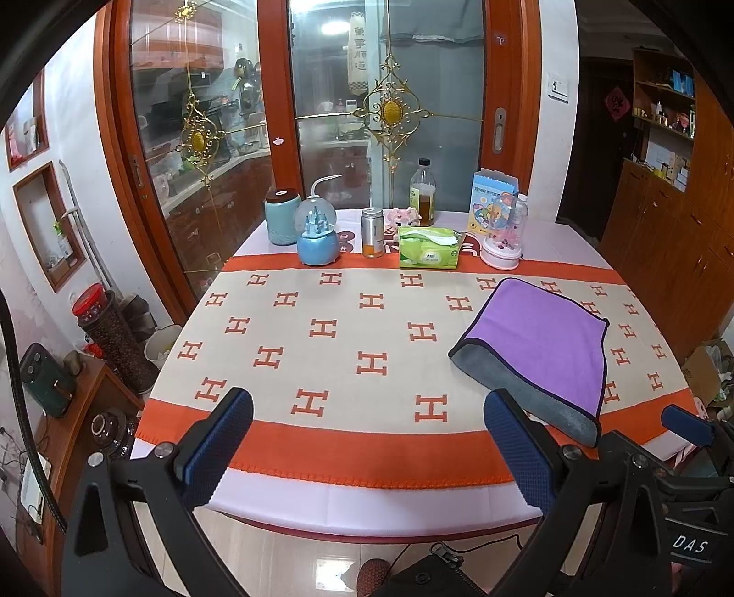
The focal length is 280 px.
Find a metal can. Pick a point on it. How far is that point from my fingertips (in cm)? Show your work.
Where the fingertips would meet: pixel (364, 384), depth ≈ 13.1 cm
Metal can: pixel (373, 222), depth ≈ 63.1 cm
Forward = object depth - fingertip depth = 63.1 - 13.1 = 50.0 cm
Right of the fingertips ≈ 1.9 cm
Down from the fingertips ≈ -23.7 cm
Distance = √(forward² + right² + down²) = √(50.0² + 1.9² + (-23.7)²) = 55.4 cm
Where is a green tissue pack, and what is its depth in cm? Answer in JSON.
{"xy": [431, 247], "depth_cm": 60.2}
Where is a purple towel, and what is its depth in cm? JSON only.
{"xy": [533, 343], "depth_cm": 45.3}
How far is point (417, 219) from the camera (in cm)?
74.0
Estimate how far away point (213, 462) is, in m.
0.075
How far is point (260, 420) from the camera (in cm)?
37.4
